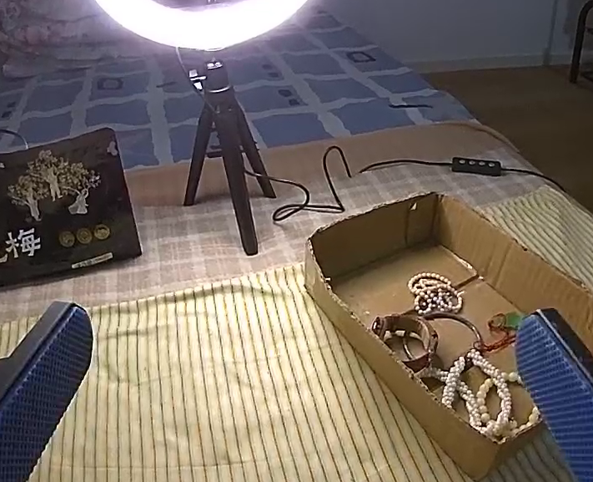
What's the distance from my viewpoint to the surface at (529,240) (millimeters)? 547 mm or so.
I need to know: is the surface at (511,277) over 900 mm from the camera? No.
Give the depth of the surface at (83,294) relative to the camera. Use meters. About 0.498 m.
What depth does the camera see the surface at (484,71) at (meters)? Depth: 2.024 m.
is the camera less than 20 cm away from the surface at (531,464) No.
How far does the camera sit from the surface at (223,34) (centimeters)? About 46.5 cm from the camera.
